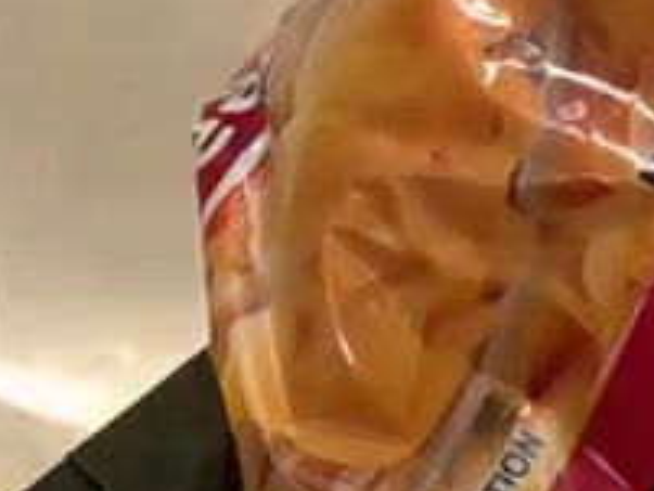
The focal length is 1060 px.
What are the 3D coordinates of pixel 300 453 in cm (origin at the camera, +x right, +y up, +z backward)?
(-0.2, -1.5, -7.7)

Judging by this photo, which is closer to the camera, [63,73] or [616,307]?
[616,307]

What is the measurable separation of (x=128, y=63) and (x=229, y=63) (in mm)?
22

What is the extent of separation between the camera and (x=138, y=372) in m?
0.233

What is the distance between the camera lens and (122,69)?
0.229m

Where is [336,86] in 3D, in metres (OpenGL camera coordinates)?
(0.001, 0.012, -0.082)

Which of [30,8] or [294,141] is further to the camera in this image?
[30,8]

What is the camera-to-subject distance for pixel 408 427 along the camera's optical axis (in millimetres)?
75

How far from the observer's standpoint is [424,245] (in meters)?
0.076

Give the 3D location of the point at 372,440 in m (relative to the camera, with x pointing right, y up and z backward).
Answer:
(0.003, -0.014, -0.076)

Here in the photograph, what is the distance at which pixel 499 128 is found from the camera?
7.4cm

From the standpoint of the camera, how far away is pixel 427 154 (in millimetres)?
77

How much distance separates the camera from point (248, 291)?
0.085 meters

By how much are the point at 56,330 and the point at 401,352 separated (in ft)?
0.548

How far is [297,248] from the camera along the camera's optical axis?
8.2cm

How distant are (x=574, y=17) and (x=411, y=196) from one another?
17 mm

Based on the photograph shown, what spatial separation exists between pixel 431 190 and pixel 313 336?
0.014m

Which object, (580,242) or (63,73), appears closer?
(580,242)

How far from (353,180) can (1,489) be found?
0.519 ft

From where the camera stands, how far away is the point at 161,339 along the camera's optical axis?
0.233m

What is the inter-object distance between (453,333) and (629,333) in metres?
0.012
